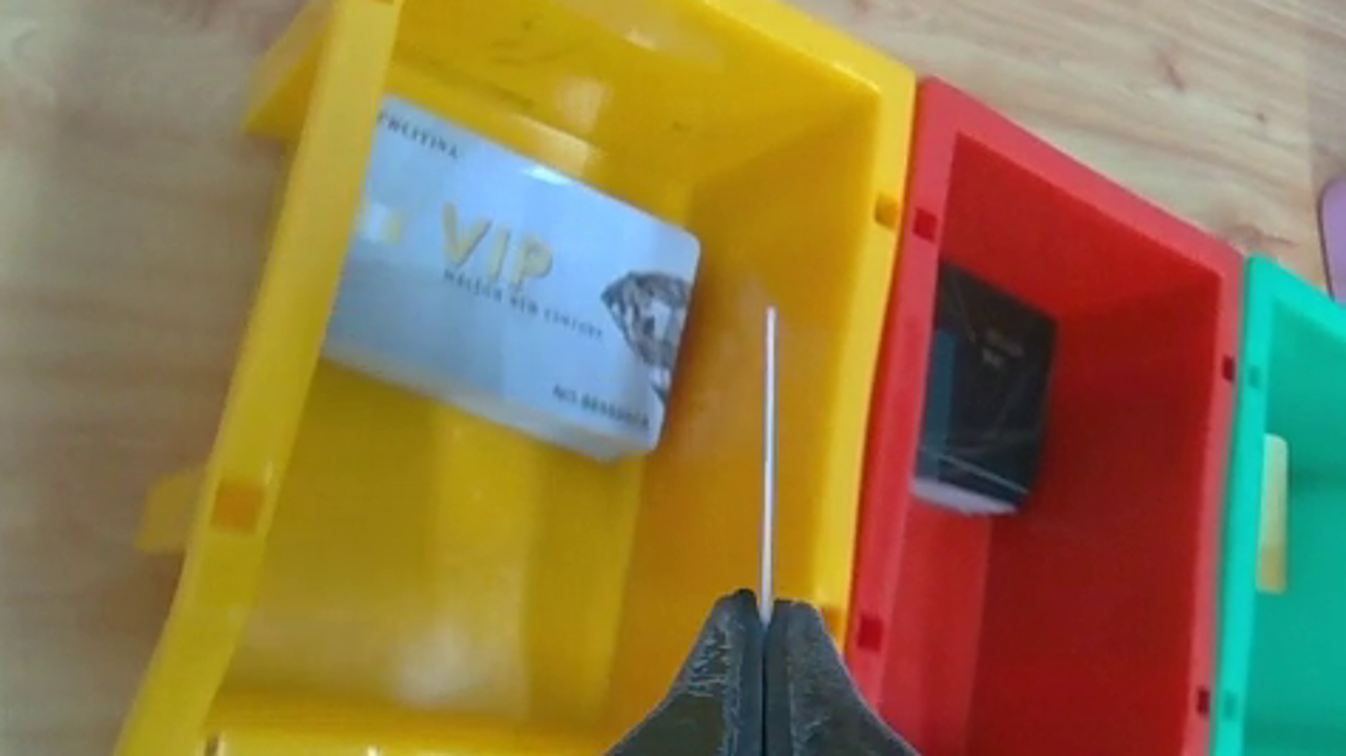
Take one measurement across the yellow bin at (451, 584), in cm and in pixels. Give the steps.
Real size ≈ 11.9 cm
Edge pixels: (253, 311), (860, 466)
Size in the image = √((860 − 253)² + (466 − 311)²) = 626 px
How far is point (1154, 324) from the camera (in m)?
0.343
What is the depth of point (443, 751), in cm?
23.3
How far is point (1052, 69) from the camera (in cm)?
41.5
